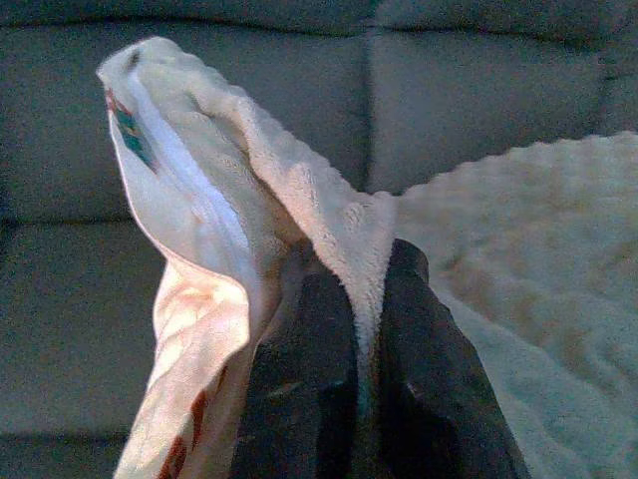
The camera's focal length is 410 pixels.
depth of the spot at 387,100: 68.1 cm
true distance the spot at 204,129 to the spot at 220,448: 9.7 cm
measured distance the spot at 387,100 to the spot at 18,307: 59.7 cm
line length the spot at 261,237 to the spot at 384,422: 5.7 cm
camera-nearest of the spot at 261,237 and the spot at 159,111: The spot at 261,237
